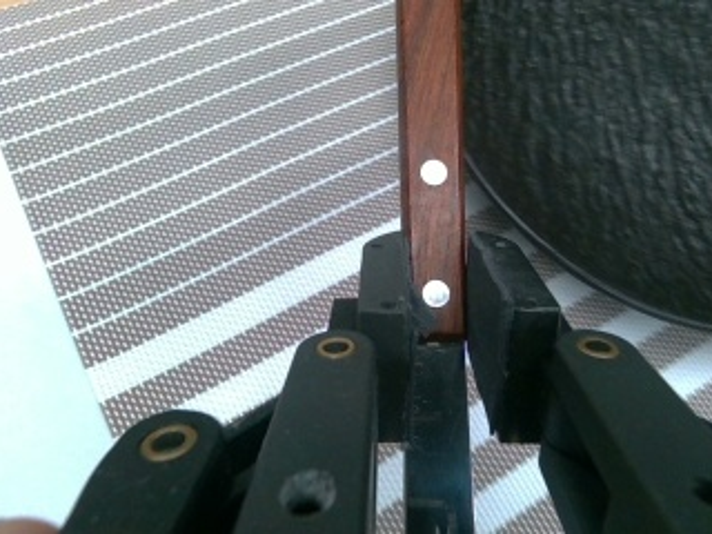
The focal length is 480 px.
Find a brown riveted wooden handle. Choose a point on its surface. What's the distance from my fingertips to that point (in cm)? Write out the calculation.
Where the fingertips would meet: at (430, 275), depth ≈ 11.2 cm
Brown riveted wooden handle: at (434, 147), depth ≈ 9.7 cm
Ahead = object depth - fingertip depth = 9.7 - 11.2 = -1.5 cm
Right of the fingertips ≈ 0.0 cm
Down from the fingertips ≈ -2.6 cm
Total distance = sqrt(ahead^2 + right^2 + down^2) = sqrt((-1.5)^2 + 0.0^2 + (-2.6)^2) = 3.0 cm
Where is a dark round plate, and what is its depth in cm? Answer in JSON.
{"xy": [664, 112], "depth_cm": 18.8}
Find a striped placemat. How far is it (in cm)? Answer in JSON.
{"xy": [194, 116], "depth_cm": 17.8}
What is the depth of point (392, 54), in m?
0.195
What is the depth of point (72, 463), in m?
0.139
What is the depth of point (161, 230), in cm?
16.3
